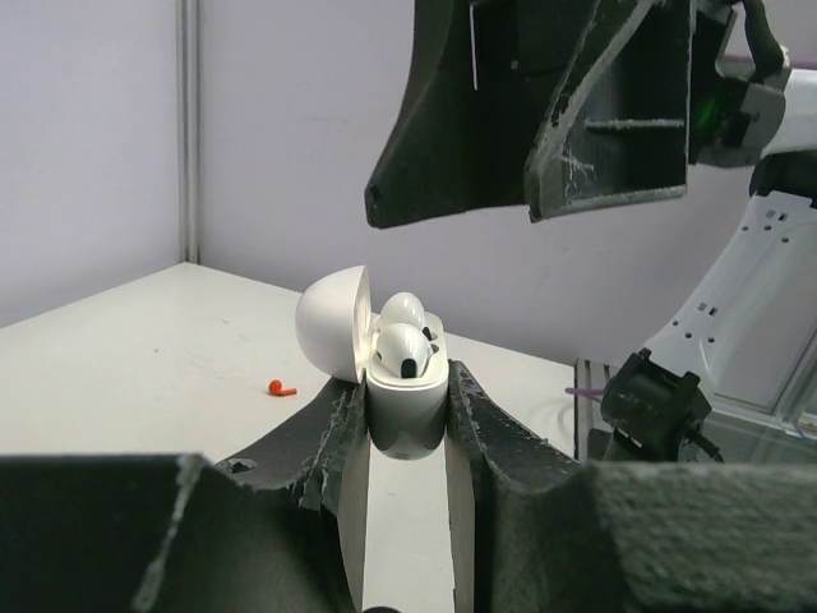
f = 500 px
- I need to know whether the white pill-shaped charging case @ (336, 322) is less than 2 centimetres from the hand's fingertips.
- No.
